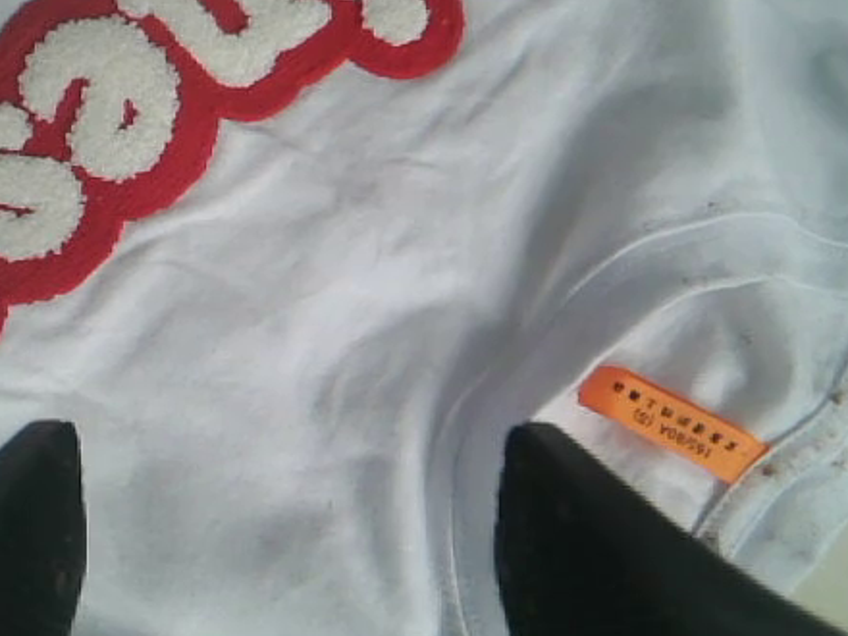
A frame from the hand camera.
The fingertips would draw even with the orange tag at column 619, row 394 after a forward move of 11.3 cm.
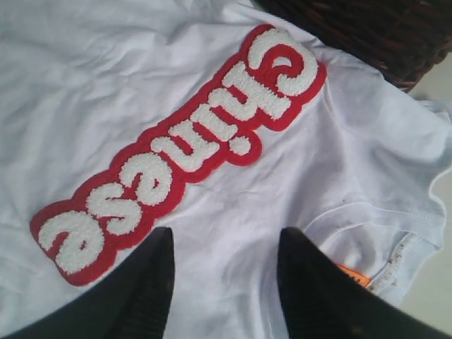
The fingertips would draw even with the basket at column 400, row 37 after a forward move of 22.8 cm.
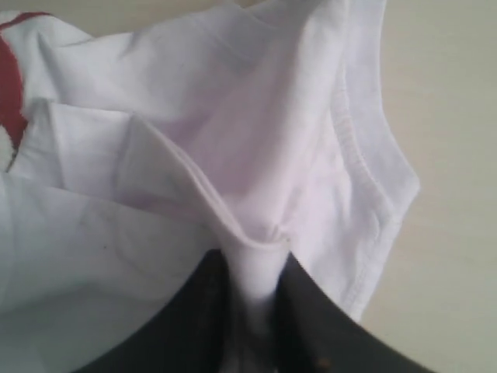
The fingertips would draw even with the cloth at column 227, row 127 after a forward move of 8.5 cm.
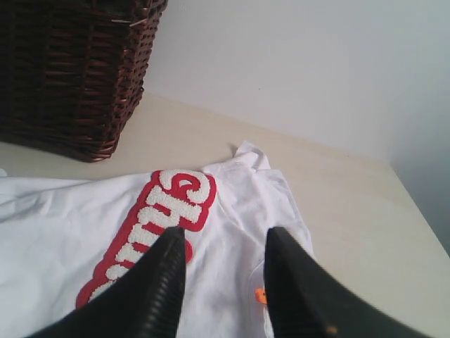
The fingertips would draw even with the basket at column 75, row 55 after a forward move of 31.4 cm.
